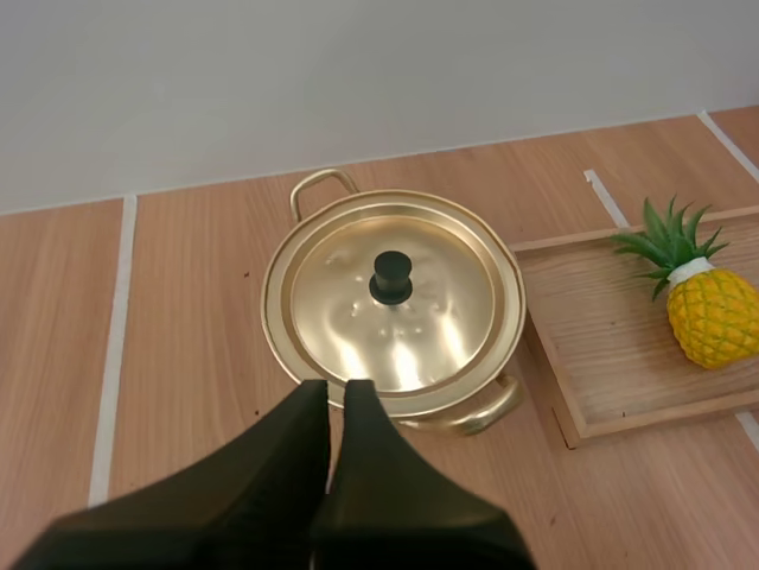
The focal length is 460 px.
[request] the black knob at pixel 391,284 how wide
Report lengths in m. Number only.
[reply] 0.02
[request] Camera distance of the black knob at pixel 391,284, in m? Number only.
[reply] 0.28
